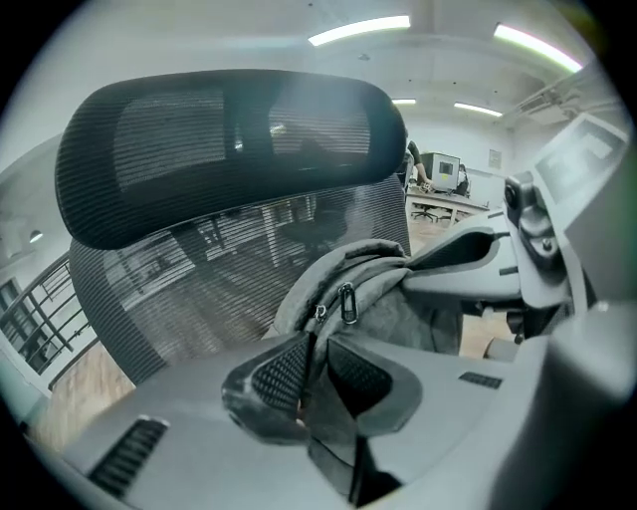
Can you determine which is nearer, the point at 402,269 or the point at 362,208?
the point at 402,269

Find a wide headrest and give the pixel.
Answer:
(230, 149)

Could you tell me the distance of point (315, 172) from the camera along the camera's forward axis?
0.152 m

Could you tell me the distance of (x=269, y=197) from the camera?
0.144 m

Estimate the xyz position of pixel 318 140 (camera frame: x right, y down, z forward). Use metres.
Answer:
(0.002, -0.121, 0.135)

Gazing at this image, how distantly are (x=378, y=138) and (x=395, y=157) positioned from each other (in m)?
0.036

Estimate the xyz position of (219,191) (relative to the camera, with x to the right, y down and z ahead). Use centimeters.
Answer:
(-8.6, -5.7, 11.2)

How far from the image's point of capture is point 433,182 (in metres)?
1.438

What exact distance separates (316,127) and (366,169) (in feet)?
0.273

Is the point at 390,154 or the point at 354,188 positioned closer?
the point at 390,154

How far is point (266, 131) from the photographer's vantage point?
0.109 m

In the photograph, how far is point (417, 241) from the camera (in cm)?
222.3

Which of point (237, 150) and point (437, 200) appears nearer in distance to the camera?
point (237, 150)

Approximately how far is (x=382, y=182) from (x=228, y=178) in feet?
0.776

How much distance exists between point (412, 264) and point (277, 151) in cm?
17.3

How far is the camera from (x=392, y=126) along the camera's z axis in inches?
5.54

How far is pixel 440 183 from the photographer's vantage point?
4.667ft

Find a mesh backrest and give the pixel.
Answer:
(179, 288)

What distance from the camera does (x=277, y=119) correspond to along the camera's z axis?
0.354 feet
